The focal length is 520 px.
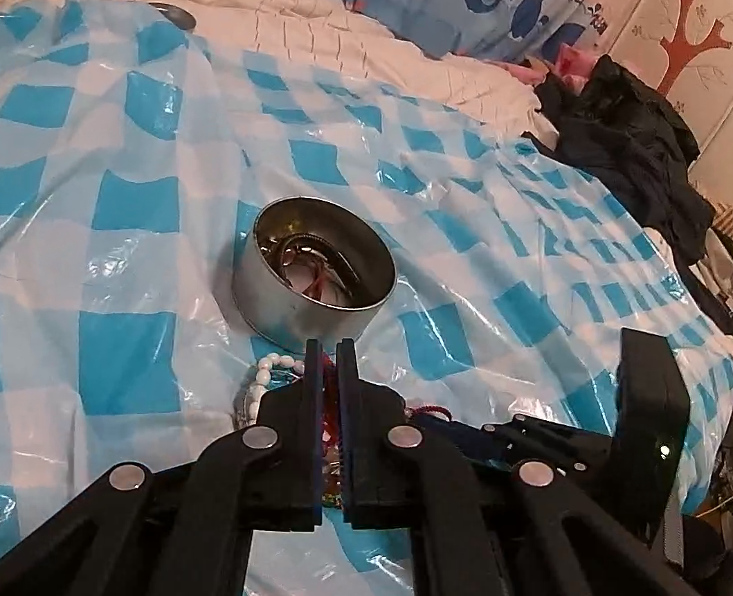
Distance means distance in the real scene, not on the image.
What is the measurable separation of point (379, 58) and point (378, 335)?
661 mm

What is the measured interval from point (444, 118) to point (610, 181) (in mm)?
489

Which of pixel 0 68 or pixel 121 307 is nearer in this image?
pixel 121 307

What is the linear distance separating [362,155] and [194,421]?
1.139 feet

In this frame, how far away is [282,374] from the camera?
0.244 metres

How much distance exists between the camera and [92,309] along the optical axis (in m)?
0.193

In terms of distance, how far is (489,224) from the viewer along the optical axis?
42.5 cm

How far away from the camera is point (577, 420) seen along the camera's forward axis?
32.1 cm

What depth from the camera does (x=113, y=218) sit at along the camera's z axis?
8.82 inches

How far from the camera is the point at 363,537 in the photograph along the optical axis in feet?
0.622

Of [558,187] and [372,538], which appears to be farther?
[558,187]

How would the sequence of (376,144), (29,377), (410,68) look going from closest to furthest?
(29,377)
(376,144)
(410,68)

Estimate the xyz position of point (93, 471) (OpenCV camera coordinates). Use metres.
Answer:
(-0.118, 0.082, 0.153)

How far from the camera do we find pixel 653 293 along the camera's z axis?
0.674 metres

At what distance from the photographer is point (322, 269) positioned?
306 mm

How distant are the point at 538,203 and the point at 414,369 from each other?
46.1 cm

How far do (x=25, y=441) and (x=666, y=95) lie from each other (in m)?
2.045

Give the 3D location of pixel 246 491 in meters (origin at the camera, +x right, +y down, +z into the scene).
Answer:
(-0.019, 0.032, 0.063)

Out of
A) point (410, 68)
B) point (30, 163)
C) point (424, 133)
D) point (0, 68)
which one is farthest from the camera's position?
point (410, 68)

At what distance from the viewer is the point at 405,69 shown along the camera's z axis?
779 millimetres

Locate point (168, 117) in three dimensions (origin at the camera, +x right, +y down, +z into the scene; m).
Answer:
(-0.157, -0.142, 0.296)

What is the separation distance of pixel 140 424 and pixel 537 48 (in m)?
1.566
